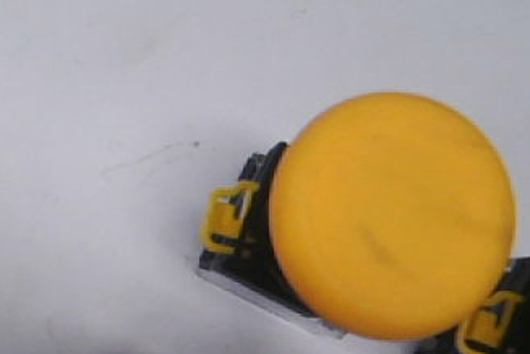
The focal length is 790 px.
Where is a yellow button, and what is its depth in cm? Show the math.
Location: (389, 200)
Edges: (269, 215), (514, 215)
Size in pixels = 514 - 269 = 245 px
Real size ≈ 3.8 cm
Depth = focal length × real size / size in pixels = 790 × 3.8 / 245 = 12.3 cm
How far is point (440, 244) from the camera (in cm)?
12.0
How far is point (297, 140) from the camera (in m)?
0.12
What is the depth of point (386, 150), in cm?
12.0
